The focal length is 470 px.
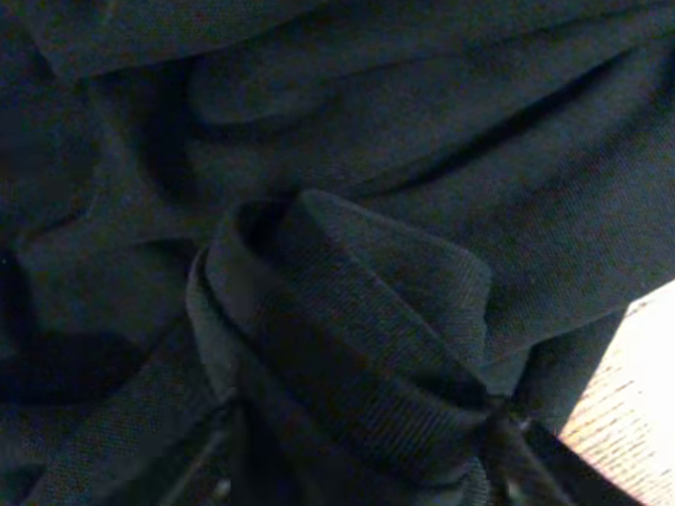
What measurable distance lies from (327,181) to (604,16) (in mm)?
87

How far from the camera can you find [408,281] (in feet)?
0.342

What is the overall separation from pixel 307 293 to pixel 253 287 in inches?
0.41

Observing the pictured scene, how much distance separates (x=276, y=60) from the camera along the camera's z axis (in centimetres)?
12.8

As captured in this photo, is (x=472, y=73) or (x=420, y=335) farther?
(x=472, y=73)

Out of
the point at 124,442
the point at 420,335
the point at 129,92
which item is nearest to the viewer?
the point at 420,335

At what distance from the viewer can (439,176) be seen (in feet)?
0.412

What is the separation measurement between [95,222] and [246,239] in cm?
6.6

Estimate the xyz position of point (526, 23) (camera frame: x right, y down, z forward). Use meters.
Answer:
(0.049, -0.060, 0.119)

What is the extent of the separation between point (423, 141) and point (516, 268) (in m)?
0.041

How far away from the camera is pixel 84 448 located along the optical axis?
0.387 ft

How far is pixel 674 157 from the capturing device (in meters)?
0.118

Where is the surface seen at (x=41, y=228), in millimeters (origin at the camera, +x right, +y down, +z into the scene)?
(-87, -7, 145)

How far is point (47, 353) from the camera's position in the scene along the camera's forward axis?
144 millimetres

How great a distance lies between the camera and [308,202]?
0.334 feet

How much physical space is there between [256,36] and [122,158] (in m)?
0.050

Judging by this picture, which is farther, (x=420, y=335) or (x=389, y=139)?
(x=389, y=139)

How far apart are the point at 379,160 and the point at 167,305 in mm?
73

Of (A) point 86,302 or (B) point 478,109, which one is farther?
(A) point 86,302

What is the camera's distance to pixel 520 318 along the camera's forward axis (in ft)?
0.386

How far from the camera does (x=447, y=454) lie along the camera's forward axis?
0.080m

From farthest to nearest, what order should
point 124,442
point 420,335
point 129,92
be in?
1. point 129,92
2. point 124,442
3. point 420,335

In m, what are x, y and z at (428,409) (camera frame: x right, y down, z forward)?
(0.016, 0.027, 0.079)
